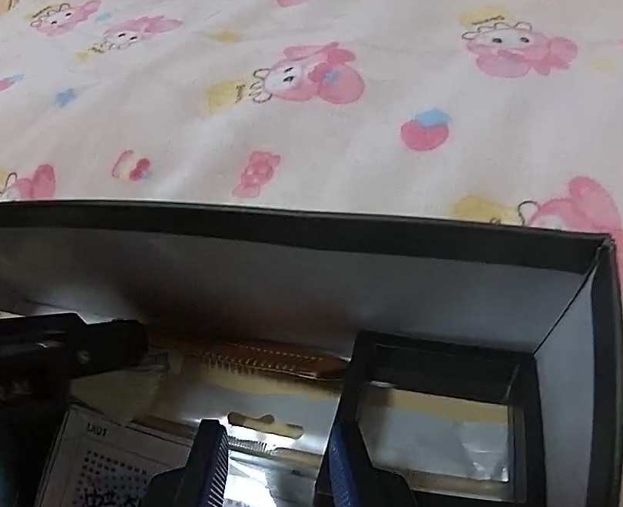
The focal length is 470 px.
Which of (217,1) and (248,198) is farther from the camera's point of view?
(217,1)

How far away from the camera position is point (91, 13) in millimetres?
438

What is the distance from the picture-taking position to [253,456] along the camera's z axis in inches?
5.85

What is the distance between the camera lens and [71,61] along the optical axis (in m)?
0.353

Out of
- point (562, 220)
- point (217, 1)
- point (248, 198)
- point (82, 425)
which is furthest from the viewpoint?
point (217, 1)

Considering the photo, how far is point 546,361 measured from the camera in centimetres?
13.8

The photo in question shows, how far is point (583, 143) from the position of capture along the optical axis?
22.6 cm

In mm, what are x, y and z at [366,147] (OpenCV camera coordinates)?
(30, -58, 253)

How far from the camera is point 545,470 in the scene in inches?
4.59

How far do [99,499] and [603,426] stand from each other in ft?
0.539

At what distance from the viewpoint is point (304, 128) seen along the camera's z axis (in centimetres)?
26.5

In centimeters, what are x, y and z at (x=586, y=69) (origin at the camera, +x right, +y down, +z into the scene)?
(18.2, -12.6, 25.9)

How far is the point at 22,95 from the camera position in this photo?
327mm

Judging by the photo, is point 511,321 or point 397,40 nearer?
point 511,321

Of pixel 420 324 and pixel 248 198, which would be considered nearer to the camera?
pixel 420 324

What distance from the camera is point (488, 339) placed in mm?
151

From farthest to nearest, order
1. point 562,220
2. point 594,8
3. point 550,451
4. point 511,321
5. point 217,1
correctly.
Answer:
point 217,1, point 594,8, point 562,220, point 511,321, point 550,451

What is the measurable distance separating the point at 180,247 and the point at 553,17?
1.063 feet

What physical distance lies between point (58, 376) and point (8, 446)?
0.096 metres

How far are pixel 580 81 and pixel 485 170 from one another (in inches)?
4.36

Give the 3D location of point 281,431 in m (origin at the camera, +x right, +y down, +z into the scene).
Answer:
(-0.010, 0.061, 0.156)

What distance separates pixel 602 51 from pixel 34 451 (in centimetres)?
40.1

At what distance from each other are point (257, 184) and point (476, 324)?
0.146 metres
